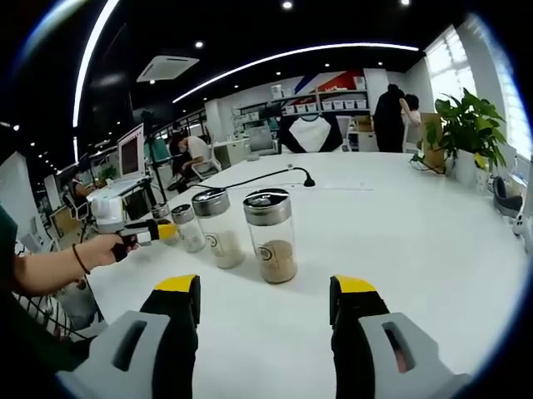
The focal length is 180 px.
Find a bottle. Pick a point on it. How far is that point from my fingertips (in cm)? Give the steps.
Where the fingertips would meet: pixel (279, 270), depth: about 12.8 cm
Bottle: pixel (267, 207), depth: about 17.6 cm
Ahead = object depth - fingertip depth = 17.6 - 12.8 = 4.8 cm
Right of the fingertips: about -0.8 cm
Down from the fingertips: about -4.7 cm
Distance = sqrt(ahead^2 + right^2 + down^2) = sqrt(4.8^2 + (-0.8)^2 + (-4.7)^2) = 6.8 cm
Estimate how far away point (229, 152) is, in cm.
347.5
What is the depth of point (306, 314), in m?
0.17
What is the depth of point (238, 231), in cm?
36.6
